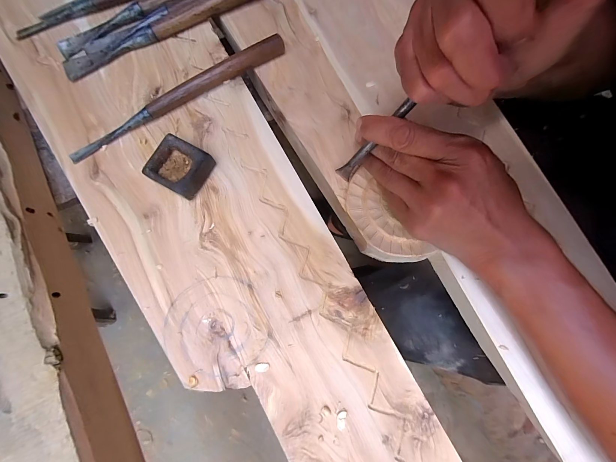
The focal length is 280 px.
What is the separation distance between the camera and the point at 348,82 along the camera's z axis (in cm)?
30.4

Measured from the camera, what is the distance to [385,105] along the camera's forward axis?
0.961ft

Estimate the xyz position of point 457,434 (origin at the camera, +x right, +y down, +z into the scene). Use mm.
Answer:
(406, 553, 755)

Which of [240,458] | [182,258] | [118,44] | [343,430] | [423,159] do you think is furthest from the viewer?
[240,458]

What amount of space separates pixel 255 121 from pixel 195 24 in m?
0.134

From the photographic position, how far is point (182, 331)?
0.258 m

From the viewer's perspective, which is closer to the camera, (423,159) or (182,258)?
(423,159)

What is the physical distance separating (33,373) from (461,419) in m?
0.944

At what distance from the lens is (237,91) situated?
0.984 ft

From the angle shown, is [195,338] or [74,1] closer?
[195,338]

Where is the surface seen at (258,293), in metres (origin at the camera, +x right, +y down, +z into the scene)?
(-0.047, 0.059, 0.263)

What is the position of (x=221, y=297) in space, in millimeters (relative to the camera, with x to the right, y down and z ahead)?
(-82, 63, 264)

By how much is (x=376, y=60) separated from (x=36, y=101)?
37.5 cm

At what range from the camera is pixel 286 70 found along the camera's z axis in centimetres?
30.6

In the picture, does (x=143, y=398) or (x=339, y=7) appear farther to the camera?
(x=143, y=398)

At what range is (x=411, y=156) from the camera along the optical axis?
0.698 feet

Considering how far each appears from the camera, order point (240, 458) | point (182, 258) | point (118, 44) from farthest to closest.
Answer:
point (240, 458), point (118, 44), point (182, 258)

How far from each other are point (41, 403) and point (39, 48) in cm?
37.2

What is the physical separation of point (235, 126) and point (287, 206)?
10.3cm

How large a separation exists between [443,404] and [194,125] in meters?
0.916

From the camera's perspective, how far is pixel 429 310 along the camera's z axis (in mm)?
346

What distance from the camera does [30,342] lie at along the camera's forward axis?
0.246 m

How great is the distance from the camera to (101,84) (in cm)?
30.8
